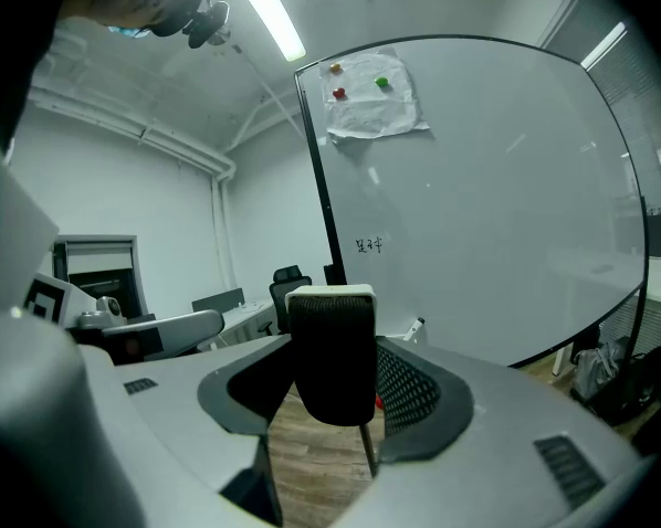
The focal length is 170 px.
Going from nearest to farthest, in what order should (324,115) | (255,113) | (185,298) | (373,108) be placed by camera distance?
(373,108) → (324,115) → (185,298) → (255,113)

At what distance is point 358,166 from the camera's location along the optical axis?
0.301 meters

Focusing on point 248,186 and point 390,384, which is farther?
point 248,186

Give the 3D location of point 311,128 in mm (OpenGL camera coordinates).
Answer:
(-46, 314, -322)

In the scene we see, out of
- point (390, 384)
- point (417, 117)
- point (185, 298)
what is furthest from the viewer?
point (185, 298)

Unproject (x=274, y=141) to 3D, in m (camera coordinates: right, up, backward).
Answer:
(-0.902, 1.948, -2.234)

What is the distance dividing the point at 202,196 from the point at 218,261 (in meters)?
1.057

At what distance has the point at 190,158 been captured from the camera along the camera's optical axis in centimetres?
173.4

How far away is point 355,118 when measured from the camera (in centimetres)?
28.6

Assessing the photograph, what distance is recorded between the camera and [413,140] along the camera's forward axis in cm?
26.0

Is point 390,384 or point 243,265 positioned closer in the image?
point 390,384

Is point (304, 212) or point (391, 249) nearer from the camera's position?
point (391, 249)

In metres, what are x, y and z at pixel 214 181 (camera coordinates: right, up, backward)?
(-1.930, 1.358, -2.286)

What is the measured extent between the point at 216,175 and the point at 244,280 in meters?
1.833

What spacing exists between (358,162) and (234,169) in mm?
2875

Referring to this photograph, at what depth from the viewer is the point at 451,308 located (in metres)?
0.275

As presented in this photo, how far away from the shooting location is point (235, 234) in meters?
2.491

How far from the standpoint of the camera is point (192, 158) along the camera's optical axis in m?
1.733

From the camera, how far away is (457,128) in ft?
0.741

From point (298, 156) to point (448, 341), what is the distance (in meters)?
2.644

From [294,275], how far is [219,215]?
1.671 metres

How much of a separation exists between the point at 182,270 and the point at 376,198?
2411 millimetres

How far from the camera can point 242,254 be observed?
2486mm
